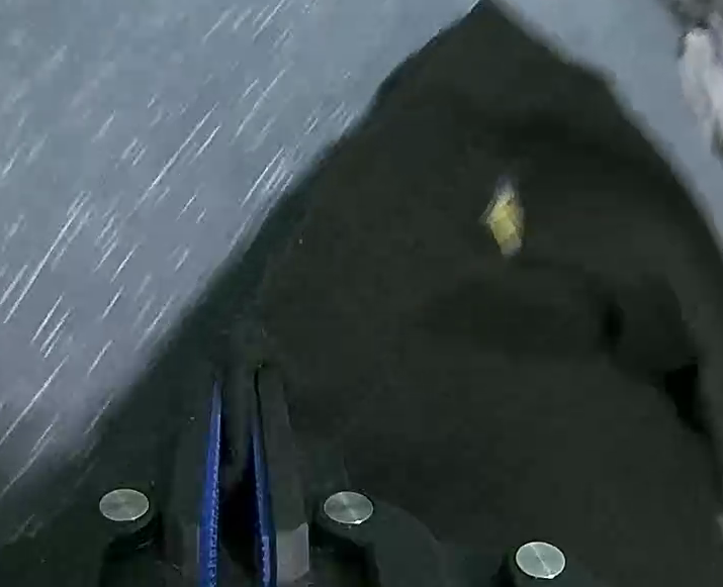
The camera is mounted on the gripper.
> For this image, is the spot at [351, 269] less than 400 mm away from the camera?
Yes.
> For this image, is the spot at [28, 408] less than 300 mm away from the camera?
Yes.
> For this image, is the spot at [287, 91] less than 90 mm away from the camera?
No.
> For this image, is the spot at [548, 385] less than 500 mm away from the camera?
Yes.
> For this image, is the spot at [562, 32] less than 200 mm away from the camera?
No.
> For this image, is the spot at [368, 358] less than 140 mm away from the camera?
No.
